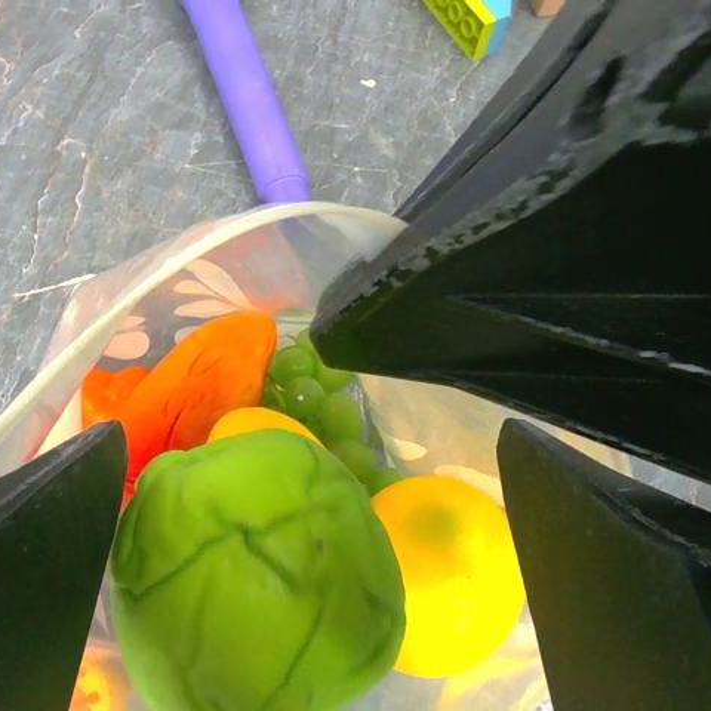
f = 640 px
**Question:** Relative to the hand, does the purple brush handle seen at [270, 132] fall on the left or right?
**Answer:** Left

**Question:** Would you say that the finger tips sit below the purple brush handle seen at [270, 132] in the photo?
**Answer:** Yes

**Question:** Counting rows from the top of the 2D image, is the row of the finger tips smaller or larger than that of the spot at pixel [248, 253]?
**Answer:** Larger

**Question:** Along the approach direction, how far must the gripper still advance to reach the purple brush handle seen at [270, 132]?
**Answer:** 26.0 cm

